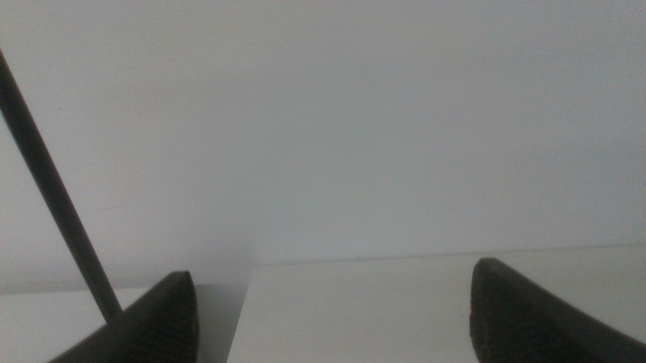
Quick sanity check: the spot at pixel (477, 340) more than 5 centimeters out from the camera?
Yep

